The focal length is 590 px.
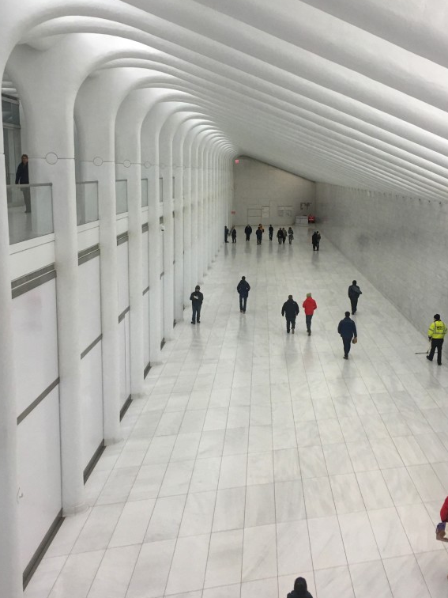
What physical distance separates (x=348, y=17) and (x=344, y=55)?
3.83 ft

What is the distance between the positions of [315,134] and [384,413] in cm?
493

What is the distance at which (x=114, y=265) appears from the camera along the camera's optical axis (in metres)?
8.33

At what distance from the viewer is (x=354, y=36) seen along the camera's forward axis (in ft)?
13.4

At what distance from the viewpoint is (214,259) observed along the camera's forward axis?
26886mm

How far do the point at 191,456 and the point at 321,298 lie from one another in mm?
11161

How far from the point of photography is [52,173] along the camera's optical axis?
645 centimetres

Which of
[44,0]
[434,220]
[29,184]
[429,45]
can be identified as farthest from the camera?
[434,220]

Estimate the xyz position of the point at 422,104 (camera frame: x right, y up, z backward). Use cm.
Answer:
(189, 184, -553)

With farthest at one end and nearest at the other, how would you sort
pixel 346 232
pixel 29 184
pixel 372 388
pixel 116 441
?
pixel 346 232 > pixel 372 388 > pixel 116 441 > pixel 29 184

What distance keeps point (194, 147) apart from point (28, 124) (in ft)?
45.1

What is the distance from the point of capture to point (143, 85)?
8941 millimetres

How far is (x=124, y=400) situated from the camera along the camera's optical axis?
10.2 meters

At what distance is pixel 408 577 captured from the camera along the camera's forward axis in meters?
5.80

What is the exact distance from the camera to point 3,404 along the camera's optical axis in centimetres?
501

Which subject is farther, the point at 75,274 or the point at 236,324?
the point at 236,324

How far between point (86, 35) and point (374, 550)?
6.46 m

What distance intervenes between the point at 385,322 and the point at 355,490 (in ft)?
29.3

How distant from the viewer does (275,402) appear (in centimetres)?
1033

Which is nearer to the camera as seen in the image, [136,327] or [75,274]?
[75,274]

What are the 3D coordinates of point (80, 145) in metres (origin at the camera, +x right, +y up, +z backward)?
(-1.99, 2.14, -8.28)

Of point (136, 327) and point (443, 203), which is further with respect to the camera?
point (443, 203)

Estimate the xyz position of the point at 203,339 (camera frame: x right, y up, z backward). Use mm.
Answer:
(-488, -976, -14215)
